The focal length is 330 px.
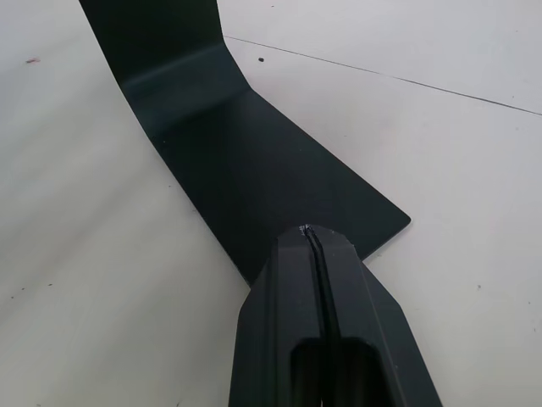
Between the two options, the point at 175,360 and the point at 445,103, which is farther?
the point at 445,103

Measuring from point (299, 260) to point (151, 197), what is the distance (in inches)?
2.62

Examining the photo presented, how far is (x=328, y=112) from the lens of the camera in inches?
5.45

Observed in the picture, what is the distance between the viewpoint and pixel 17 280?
102 millimetres

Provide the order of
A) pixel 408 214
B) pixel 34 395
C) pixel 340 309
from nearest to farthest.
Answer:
pixel 340 309
pixel 34 395
pixel 408 214

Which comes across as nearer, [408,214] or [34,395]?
[34,395]

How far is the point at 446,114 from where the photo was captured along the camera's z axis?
0.134m

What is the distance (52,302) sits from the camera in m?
0.097

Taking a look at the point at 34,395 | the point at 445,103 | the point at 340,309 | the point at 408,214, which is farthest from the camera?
the point at 445,103

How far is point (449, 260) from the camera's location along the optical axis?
9.7cm

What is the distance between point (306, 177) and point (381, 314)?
0.061 m

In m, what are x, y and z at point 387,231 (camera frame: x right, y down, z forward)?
(0.036, 0.010, 0.103)

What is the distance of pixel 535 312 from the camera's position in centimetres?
8.7

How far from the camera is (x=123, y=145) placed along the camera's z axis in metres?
0.134

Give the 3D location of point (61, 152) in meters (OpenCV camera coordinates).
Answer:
(-0.085, -0.019, 0.134)

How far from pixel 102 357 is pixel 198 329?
26mm

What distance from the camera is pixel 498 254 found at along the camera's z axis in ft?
0.318

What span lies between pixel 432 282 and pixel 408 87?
9.1cm

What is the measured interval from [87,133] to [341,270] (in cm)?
12.3

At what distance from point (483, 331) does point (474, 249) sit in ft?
0.080

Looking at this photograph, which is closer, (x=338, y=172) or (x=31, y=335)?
(x=31, y=335)

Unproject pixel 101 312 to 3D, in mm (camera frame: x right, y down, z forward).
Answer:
(-49, 32, 94)

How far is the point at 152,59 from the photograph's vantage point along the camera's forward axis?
0.132 metres
